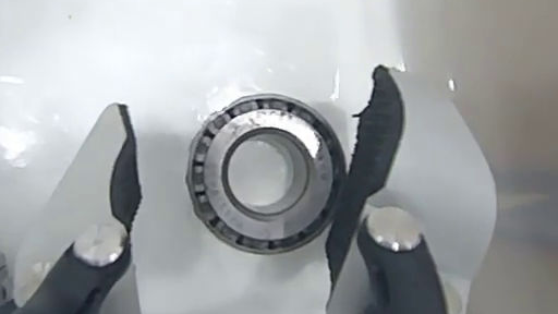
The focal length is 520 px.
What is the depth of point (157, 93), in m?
0.140
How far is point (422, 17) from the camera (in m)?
0.136
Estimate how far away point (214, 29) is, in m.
0.141
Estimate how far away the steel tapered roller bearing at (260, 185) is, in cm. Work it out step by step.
Actual size ≈ 3.8 cm
Edges: (243, 251), (284, 97)
Apparent size = √((284 - 243)² + (251 - 97)²) = 159 px
Depth = focal length × actual size / apparent size = 520 × 3.8 / 159 = 12.4 cm
